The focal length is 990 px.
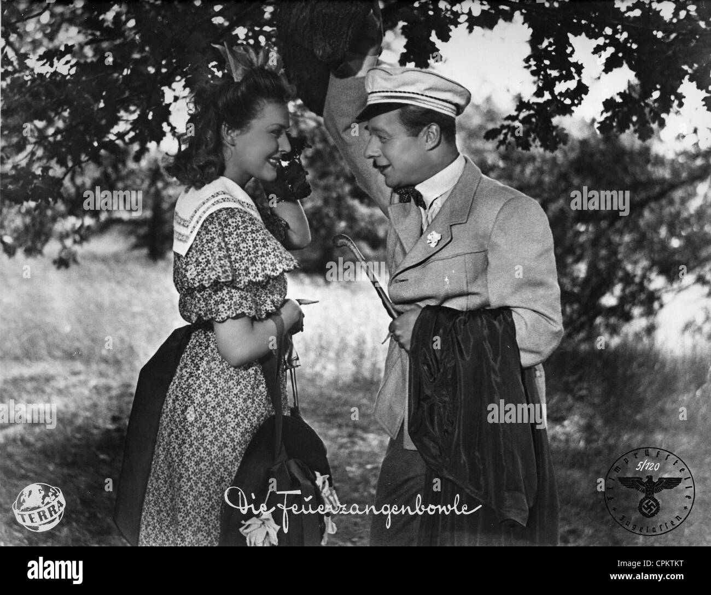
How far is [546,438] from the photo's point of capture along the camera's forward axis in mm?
4703

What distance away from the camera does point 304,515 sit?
4.70 metres

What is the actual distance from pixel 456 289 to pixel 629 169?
1.16 m

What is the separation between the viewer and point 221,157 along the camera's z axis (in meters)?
4.70

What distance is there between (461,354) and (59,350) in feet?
6.51

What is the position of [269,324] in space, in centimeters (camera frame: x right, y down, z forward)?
(-40, 13, 468)

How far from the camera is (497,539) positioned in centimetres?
466

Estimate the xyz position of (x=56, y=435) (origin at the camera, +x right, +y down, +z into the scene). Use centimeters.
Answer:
(-149, 69, 493)

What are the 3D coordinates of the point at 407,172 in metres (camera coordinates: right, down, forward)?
(0.24, -0.58, 4.62)

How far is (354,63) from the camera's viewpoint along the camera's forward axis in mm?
4797

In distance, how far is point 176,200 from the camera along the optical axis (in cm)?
483

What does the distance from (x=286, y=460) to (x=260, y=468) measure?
127mm

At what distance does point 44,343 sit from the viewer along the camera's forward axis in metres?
4.91

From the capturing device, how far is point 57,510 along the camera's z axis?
4.88 meters

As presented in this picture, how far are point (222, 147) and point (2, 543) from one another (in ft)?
7.33

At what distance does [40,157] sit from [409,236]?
6.23ft

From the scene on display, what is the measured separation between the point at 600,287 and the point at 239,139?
192cm

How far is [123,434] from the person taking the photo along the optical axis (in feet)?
15.9
